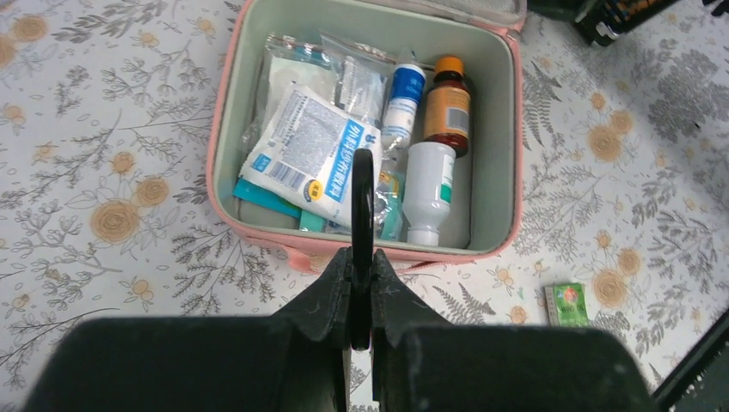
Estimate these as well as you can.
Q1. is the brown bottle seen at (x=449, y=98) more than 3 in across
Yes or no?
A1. No

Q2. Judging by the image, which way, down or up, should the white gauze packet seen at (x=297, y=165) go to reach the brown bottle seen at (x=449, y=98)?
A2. Up

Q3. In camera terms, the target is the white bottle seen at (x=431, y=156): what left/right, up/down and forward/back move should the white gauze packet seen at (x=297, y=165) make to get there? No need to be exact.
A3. 5 in right, then 0 in up, then 1 in forward

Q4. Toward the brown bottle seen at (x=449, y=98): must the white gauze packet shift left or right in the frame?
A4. Right

